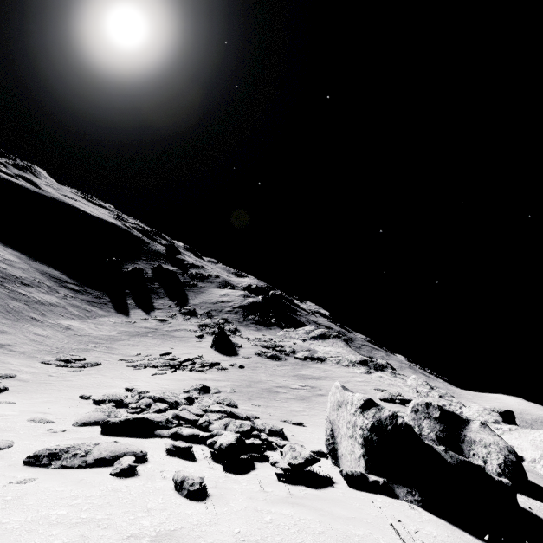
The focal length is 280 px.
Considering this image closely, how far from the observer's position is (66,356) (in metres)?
20.6

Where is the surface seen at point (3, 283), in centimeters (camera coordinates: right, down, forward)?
(-2830, 138, 2904)

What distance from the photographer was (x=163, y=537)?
3.33 metres

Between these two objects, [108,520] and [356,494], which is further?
[356,494]

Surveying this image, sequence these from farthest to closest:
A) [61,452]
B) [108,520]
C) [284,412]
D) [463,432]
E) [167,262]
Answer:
[167,262] > [284,412] > [463,432] > [61,452] > [108,520]

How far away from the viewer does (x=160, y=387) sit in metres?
15.8

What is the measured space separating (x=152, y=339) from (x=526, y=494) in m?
30.5

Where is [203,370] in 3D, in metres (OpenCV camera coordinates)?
(-5.10, 7.41, 20.58)

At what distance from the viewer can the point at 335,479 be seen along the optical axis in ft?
20.0

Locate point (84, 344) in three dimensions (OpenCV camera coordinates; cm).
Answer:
(-1675, 659, 2467)

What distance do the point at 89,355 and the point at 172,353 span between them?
667cm

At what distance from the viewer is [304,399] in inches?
667

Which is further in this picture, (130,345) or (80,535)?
(130,345)

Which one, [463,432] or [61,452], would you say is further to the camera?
[463,432]

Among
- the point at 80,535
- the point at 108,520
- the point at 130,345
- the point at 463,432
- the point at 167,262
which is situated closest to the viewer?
the point at 80,535

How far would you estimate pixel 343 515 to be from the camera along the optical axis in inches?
169

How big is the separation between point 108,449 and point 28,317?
27822mm

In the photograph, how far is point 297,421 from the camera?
12627mm

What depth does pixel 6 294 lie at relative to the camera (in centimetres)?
2718

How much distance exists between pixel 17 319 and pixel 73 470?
88.2 feet

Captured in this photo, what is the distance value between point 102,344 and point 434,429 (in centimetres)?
2711

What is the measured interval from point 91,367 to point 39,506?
63.6 ft

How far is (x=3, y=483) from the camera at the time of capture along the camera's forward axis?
4.37m
